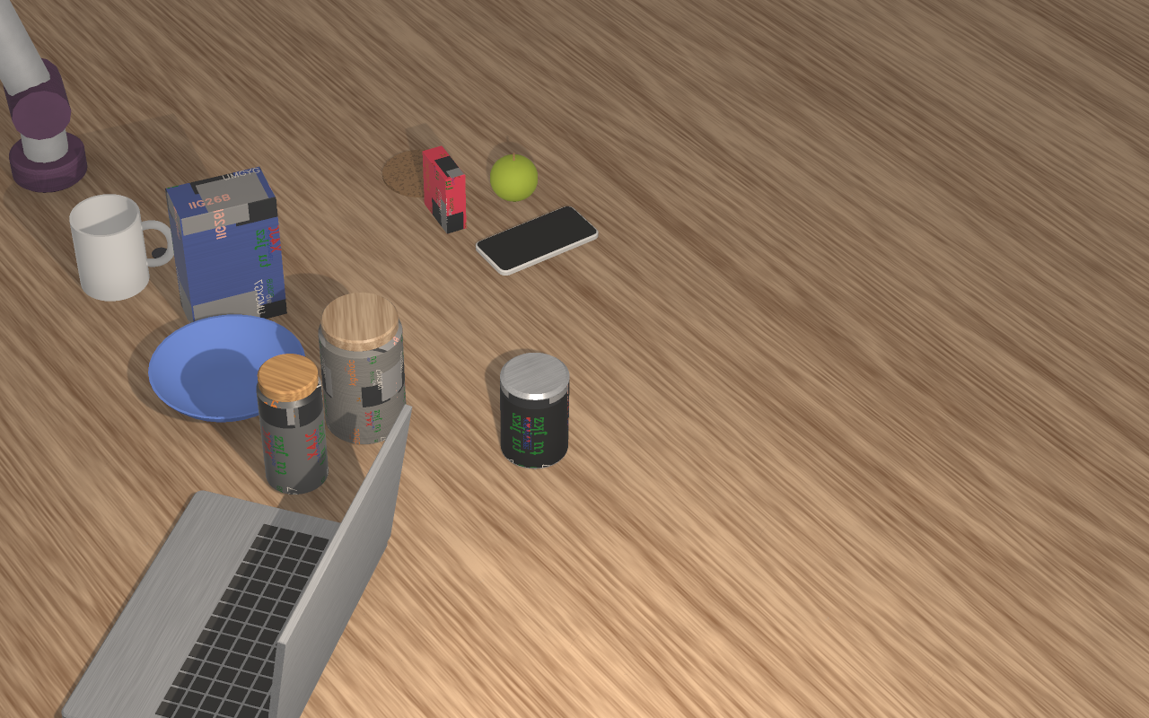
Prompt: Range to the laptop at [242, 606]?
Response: roughly 2.16 metres

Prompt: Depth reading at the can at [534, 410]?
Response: roughly 2.26 metres

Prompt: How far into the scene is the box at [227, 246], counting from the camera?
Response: roughly 2.41 metres

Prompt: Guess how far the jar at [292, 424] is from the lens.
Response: roughly 2.21 metres

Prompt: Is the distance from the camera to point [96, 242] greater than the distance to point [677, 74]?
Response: no

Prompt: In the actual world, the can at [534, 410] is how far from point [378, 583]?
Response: roughly 0.25 metres

